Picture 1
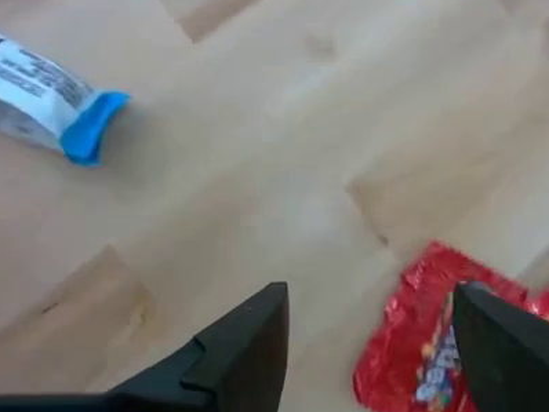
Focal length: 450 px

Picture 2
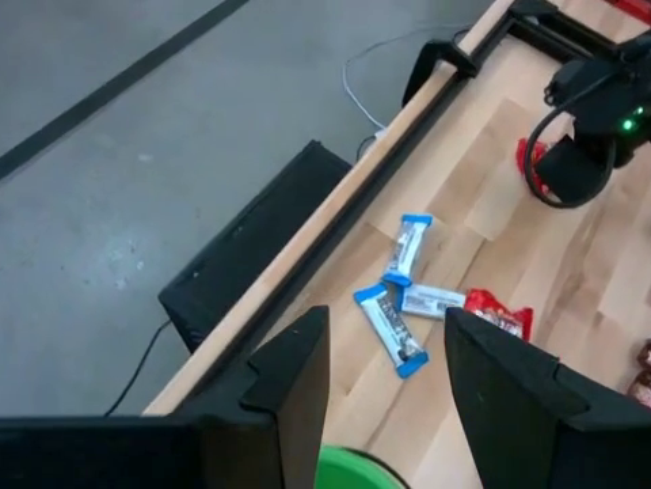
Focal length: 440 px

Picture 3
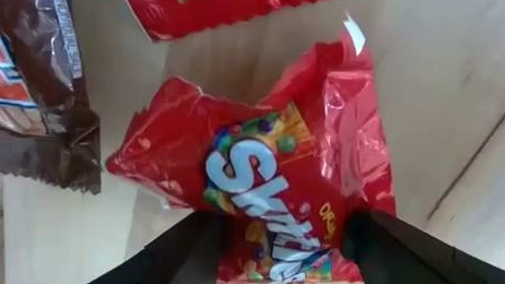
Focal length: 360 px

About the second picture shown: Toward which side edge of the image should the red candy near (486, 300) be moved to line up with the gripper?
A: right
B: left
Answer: B
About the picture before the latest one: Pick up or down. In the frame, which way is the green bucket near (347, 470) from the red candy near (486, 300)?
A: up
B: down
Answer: B
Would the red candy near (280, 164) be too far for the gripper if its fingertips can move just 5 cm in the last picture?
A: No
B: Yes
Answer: A
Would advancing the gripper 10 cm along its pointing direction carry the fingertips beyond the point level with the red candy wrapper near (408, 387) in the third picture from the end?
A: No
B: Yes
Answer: B
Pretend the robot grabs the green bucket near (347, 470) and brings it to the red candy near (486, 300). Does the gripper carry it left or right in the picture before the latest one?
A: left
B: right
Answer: B
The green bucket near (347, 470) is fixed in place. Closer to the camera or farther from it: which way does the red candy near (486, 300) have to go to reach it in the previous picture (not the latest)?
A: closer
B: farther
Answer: A
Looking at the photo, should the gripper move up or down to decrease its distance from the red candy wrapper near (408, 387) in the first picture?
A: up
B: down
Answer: B
